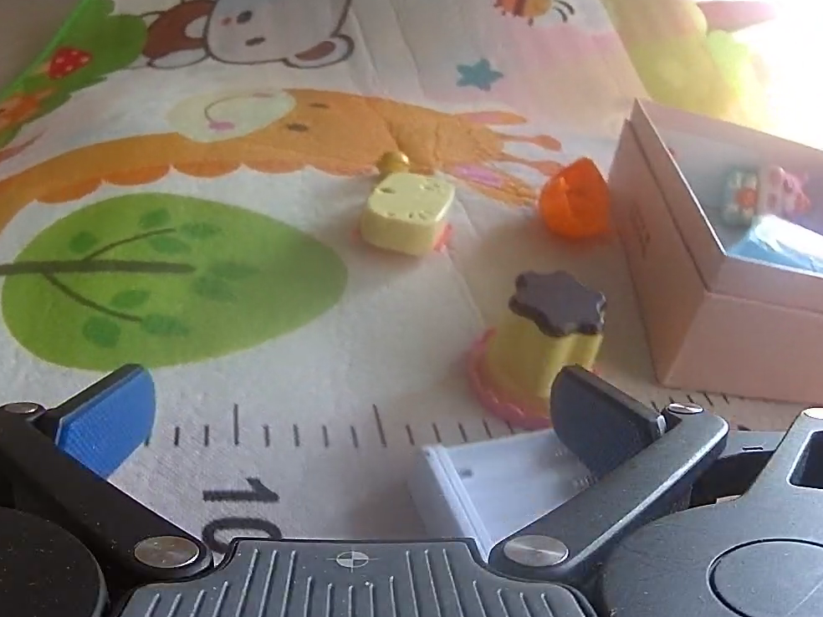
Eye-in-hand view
[request] To keep the orange toy at (573, 200) from colliding with the pale yellow toy at (406, 211), which sideways direction in the image should it not be moved, right or left?
[reply] Left
[request] When shrinking the frame from the left edge only, which survives the crop longest, the orange toy at (573, 200) or the pale yellow toy at (406, 211)?
[reply] The orange toy
[request] Which way should the wrist camera pan, right or left, to bring the pink cardboard box at (731, 324) to the middle of the image?
[reply] Right
